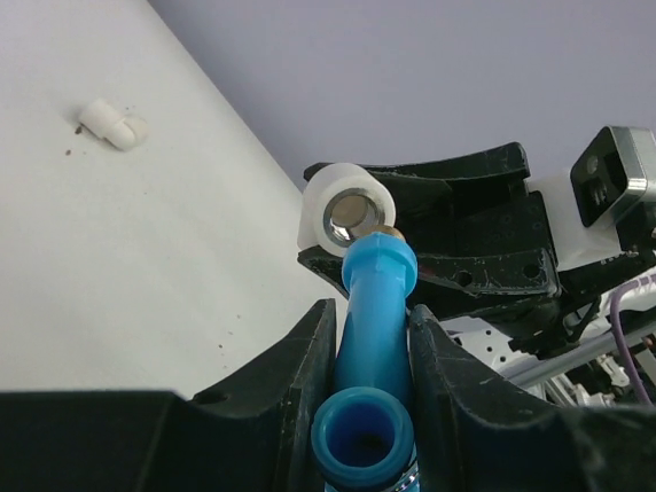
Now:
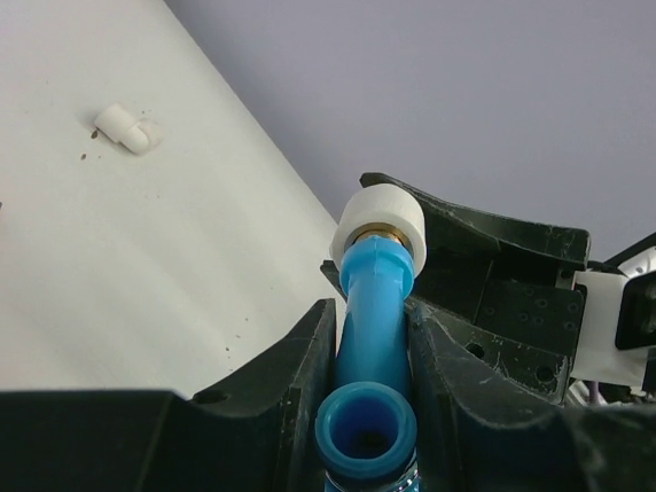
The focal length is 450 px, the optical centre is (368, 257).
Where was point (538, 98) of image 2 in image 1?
[522, 93]
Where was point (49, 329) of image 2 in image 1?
[39, 328]
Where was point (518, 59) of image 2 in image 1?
[503, 55]
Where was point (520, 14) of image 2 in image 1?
[503, 10]
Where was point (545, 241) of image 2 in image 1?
moved
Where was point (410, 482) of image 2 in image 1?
moved
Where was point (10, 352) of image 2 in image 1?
[0, 352]
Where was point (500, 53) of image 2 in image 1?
[484, 49]
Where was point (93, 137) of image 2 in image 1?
[77, 132]
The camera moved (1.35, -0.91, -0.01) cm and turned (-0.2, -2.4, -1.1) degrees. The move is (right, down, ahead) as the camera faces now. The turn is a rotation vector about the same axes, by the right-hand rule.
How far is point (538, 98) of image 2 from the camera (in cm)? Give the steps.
Same point in image 1: (522, 93)
Lens distortion: small
With the camera's turn undone = (522, 93) rotated by (0.2, 2.4, 1.1) degrees = (547, 92)
Disparity in x = 547 - 538 = 9 px, too small to triangulate
Depth ≈ 68.6 cm
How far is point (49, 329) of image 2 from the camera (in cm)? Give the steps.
Same point in image 1: (39, 328)
Lens distortion: small
With the camera's turn undone = (39, 328) rotated by (0.2, 2.4, 1.1) degrees = (66, 318)
Disparity in x = 66 - 49 = 17 px
Pixels from centre = 66 - 368 = -302 px
Depth = (focal length * move right - pixels from centre * move ahead) / disparity = (450 * 1.35 - (-302) * (-0.01)) / 17 = (607.5 - 3.02) / 17 = 604.48 / 17 = 35.6 cm
